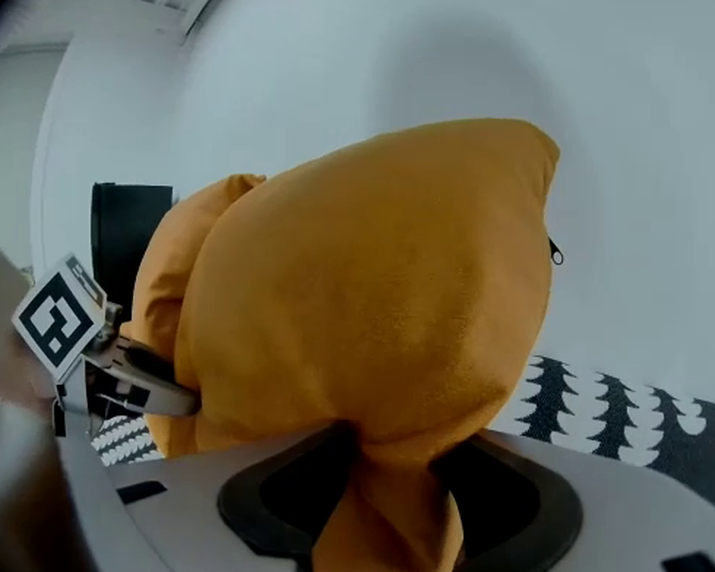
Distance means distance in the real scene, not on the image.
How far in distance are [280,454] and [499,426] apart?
0.564 feet

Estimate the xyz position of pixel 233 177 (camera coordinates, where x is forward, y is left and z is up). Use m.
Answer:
(0.262, 0.161, 0.140)

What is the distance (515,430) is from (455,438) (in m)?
0.13

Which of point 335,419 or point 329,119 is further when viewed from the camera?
point 329,119

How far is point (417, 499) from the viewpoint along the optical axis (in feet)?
0.19

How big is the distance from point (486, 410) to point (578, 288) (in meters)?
0.18

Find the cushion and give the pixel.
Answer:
[364,291]

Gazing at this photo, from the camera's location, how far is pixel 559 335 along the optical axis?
15.3 centimetres

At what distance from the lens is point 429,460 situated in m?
0.06

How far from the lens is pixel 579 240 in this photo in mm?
140

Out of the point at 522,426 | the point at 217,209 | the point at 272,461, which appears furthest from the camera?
the point at 217,209

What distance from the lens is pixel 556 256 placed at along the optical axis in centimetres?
15.5

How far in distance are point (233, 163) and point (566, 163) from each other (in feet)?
2.29

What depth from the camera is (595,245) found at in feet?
0.43

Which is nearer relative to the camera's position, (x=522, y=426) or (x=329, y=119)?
(x=522, y=426)

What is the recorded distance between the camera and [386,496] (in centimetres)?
6.5

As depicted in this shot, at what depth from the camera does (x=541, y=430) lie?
11.4 cm

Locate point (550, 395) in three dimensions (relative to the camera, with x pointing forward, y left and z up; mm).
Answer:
(131, -167, -93)
